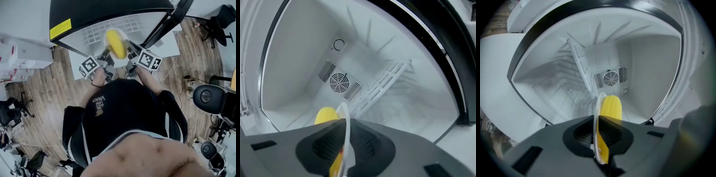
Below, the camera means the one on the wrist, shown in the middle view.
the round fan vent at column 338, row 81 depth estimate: 32.4 cm
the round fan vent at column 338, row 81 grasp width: 8.4 cm
